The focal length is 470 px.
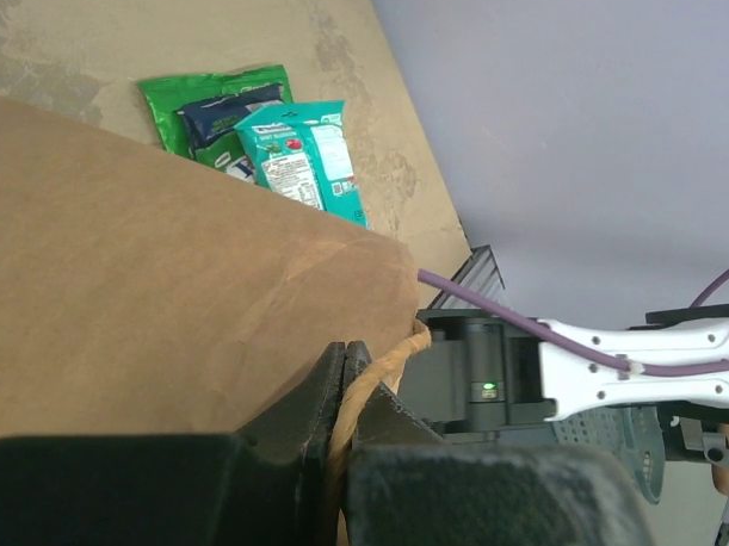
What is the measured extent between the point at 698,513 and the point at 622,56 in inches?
39.34

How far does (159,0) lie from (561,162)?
0.607 metres

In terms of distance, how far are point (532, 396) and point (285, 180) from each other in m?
0.293

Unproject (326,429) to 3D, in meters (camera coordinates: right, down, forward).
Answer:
(-0.007, 0.027, 0.080)

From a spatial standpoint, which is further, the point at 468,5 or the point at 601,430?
the point at 601,430

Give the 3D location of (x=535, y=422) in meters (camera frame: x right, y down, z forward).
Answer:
(0.101, 0.089, 0.272)

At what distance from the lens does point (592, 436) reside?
950 mm

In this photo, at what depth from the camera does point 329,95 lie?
642mm

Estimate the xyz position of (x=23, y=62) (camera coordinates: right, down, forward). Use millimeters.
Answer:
(-279, -172, 380)

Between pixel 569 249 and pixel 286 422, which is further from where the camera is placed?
pixel 569 249

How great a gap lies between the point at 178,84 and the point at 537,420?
0.446 meters

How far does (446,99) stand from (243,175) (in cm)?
48.2

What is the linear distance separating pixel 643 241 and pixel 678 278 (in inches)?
3.24

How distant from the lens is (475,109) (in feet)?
2.566

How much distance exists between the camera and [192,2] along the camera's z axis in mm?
502

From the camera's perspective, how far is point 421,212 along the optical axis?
0.773 metres

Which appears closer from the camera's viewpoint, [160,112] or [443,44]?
[160,112]

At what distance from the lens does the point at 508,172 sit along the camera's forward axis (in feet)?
2.645

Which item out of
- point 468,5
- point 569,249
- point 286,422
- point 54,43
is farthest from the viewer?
point 569,249

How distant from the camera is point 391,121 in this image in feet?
2.432

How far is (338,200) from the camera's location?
0.489 meters

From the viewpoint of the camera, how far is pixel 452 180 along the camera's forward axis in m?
0.873

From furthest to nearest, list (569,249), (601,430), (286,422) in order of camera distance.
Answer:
(601,430) → (569,249) → (286,422)
